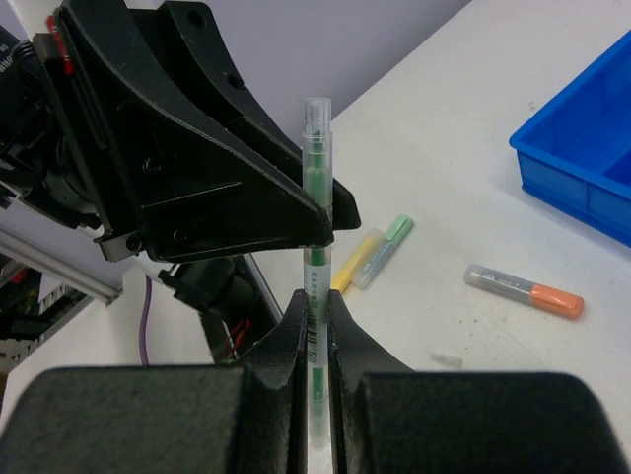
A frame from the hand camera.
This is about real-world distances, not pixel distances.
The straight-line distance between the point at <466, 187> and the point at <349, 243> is 7.0 inches.
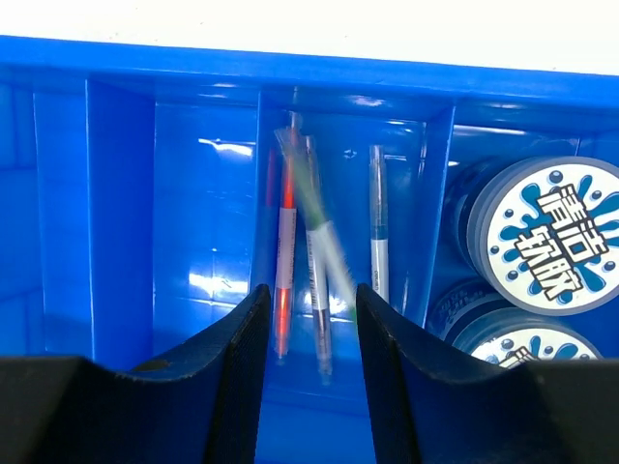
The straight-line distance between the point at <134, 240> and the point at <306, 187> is 4.2 inches.
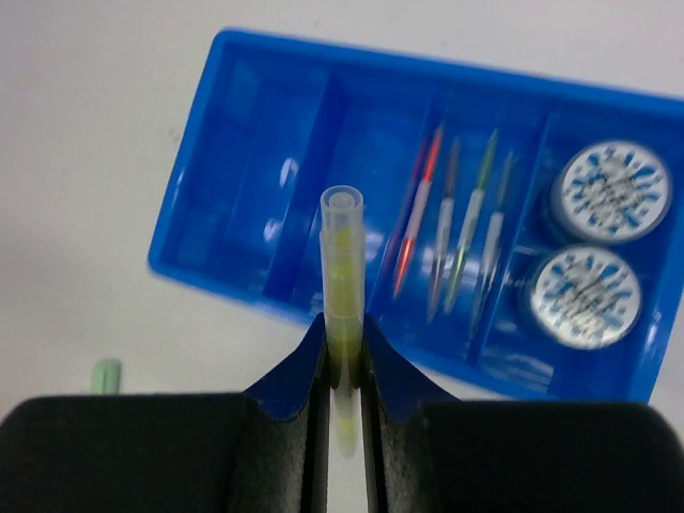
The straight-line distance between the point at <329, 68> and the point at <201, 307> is 9.6 inches.
